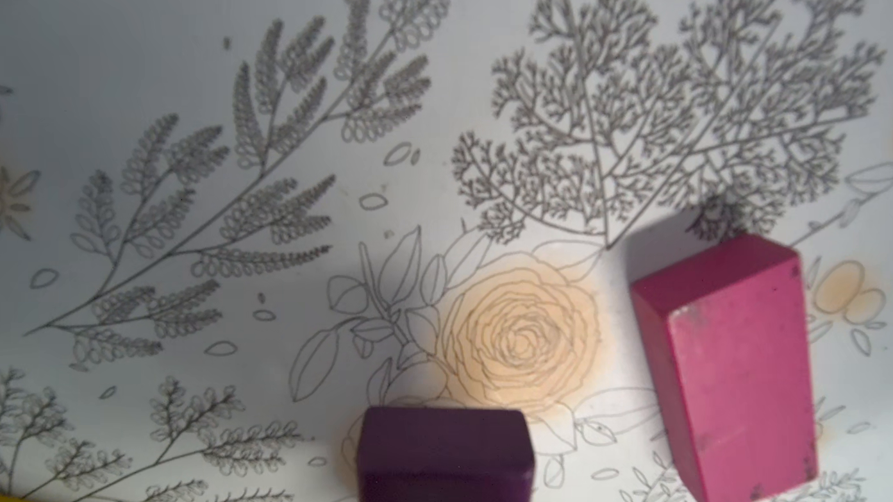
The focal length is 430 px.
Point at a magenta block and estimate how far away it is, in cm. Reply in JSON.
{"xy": [720, 306], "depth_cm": 8.6}
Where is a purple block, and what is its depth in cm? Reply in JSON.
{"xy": [447, 463], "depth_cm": 7.7}
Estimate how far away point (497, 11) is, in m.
0.078
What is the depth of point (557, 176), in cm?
8.9
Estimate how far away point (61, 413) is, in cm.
10.2
